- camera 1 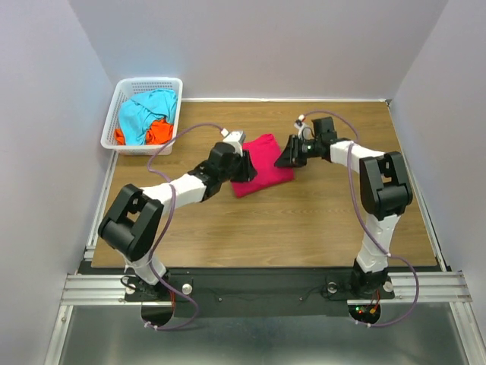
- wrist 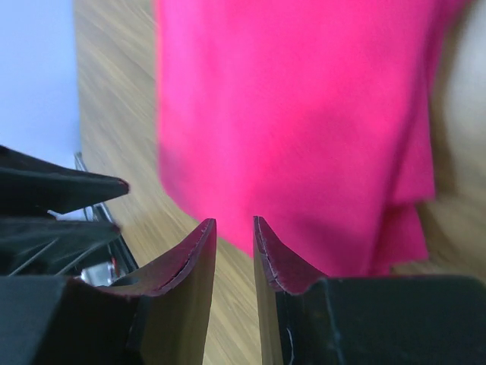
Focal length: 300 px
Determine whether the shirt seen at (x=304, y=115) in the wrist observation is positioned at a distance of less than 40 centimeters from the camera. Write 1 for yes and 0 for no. 1
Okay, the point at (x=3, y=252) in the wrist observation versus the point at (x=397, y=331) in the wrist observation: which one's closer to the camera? Comparing how far the point at (x=3, y=252) in the wrist observation and the point at (x=397, y=331) in the wrist observation are from the camera, the nearer is the point at (x=397, y=331) in the wrist observation.
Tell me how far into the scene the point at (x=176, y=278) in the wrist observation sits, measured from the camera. In camera coordinates, the point at (x=176, y=278) in the wrist observation has a depth of 7.6 centimeters.
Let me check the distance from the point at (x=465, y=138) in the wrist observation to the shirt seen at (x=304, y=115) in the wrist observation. The straight-line distance between the point at (x=465, y=138) in the wrist observation and the shirt seen at (x=304, y=115) in the wrist observation is 8.4 centimeters.
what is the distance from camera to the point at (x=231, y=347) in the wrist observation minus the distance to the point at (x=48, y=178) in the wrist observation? Along the viewing axis, the point at (x=231, y=347) in the wrist observation lies beyond the point at (x=48, y=178) in the wrist observation by 10.6 centimeters.
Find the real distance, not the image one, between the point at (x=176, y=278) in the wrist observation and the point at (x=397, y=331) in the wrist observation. The point at (x=397, y=331) in the wrist observation lies at a distance from the point at (x=176, y=278) in the wrist observation of about 5.7 centimeters.
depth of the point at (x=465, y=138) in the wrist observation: As far as I can tell, the point at (x=465, y=138) in the wrist observation is 12.2 centimeters from the camera.
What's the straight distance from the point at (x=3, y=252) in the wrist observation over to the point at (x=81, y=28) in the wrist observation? The actual distance between the point at (x=3, y=252) in the wrist observation and the point at (x=81, y=28) in the wrist observation is close to 51.5 centimeters.
